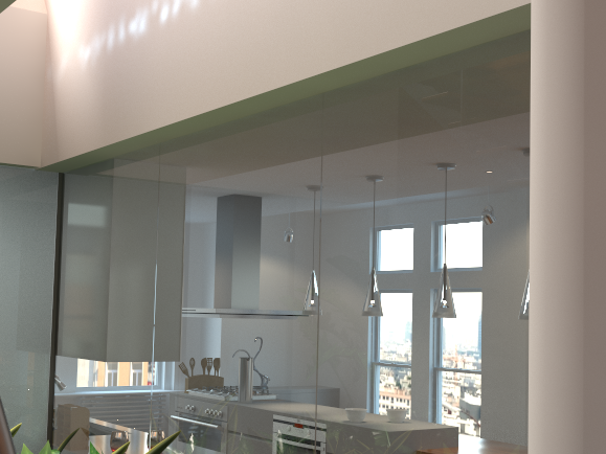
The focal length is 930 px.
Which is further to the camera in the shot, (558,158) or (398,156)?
(398,156)

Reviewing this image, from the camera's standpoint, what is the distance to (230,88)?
3.30 meters

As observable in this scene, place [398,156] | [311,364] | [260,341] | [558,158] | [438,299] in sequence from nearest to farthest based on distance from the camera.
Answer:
1. [558,158]
2. [438,299]
3. [398,156]
4. [311,364]
5. [260,341]

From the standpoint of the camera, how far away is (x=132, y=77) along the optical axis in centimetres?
400

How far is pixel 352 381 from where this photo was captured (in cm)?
285

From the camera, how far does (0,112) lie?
4776 millimetres

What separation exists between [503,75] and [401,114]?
0.40 m

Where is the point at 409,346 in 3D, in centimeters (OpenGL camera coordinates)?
(30, -34, -264)

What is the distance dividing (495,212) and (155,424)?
2063 millimetres

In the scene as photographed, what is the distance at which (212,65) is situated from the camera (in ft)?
11.2

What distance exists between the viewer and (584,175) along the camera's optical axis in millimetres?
996

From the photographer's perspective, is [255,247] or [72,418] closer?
[255,247]

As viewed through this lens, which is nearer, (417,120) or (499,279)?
(499,279)

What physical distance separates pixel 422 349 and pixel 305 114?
979 millimetres

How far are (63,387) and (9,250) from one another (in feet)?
2.52

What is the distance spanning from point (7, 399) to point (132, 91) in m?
1.85

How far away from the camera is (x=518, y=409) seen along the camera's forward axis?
2.30m

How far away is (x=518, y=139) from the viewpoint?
2.37m

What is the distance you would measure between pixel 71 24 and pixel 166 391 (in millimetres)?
1965

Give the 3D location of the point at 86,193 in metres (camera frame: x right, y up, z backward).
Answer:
(-1.10, 0.17, -4.72)

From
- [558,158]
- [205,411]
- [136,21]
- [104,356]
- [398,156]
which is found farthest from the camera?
[104,356]

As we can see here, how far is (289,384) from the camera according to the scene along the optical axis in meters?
3.12

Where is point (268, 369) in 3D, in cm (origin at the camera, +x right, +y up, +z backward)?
(-12, -50, -323)
